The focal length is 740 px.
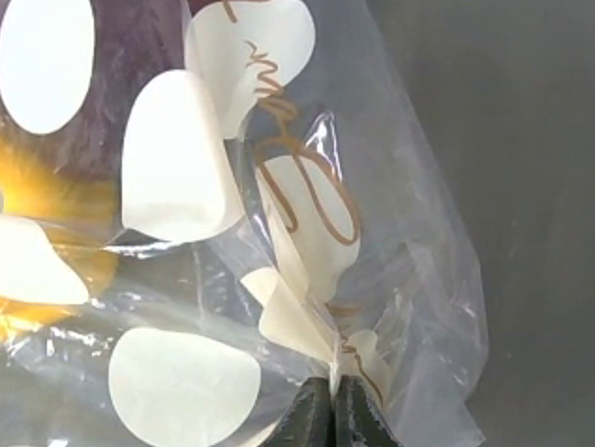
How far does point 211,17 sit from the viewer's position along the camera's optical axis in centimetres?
13.4

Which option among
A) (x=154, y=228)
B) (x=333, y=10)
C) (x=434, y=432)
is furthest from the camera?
(x=333, y=10)

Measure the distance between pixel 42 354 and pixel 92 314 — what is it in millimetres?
13

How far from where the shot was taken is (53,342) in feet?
0.466

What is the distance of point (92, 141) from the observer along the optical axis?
0.134 metres

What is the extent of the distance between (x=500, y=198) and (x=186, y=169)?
8.4 centimetres

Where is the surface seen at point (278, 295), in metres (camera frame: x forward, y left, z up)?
(0.130, 0.003, -0.013)

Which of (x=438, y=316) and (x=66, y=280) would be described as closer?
(x=66, y=280)

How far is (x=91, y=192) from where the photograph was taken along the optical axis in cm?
13.4

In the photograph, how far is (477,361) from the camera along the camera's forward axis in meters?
0.175

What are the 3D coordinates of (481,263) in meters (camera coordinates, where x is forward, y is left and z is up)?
(0.177, -0.045, -0.010)

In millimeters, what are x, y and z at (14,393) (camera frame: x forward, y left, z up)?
(144, 55, -33)

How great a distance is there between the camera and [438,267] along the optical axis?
0.576 ft

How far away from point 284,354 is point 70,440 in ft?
0.150

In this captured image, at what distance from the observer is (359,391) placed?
13.3cm

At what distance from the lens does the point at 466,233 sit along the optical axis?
17.9 cm

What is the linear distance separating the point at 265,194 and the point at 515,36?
0.082 m

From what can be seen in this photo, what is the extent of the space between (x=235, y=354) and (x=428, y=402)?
5.8cm

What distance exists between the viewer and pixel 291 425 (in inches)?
4.44

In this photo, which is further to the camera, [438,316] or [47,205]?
[438,316]

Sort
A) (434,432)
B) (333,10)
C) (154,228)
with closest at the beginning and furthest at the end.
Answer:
1. (154,228)
2. (434,432)
3. (333,10)

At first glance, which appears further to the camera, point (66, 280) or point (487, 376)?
point (487, 376)

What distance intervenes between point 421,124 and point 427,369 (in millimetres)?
62
